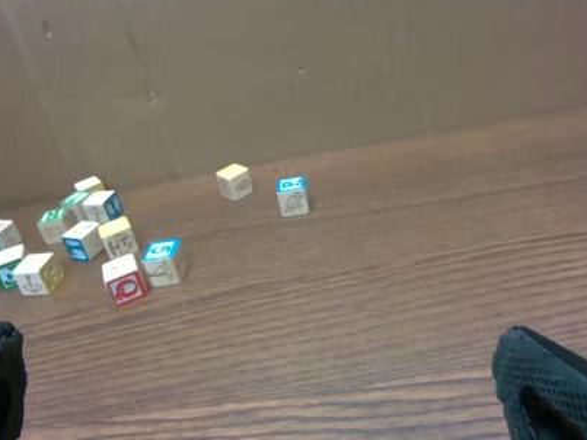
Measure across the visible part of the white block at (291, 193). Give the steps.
Physical size ≈ 3.8 cm
Edges: (290, 178), (294, 214)
Size in the image = √((294 − 290)² + (214 − 178)²) = 36 px
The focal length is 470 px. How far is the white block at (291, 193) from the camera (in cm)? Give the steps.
Distance = focal length × physical size / size in the image = 470 × 3.8 / 36 = 49.6 cm
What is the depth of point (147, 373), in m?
0.34
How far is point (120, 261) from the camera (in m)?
0.42
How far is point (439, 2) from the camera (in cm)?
53.6
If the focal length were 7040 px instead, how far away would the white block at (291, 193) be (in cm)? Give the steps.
Distance = focal length × physical size / size in the image = 7040 × 3.8 / 36 = 743.1 cm
